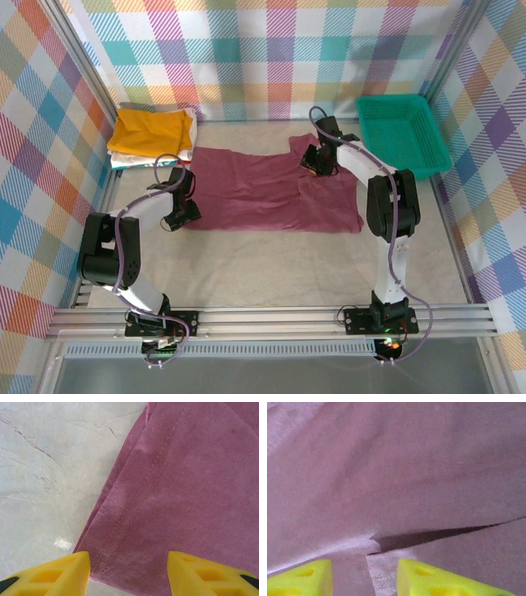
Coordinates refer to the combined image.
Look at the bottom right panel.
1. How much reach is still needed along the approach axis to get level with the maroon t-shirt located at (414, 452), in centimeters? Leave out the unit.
6.6
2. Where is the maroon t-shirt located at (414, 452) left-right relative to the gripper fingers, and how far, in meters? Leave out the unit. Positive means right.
+0.029
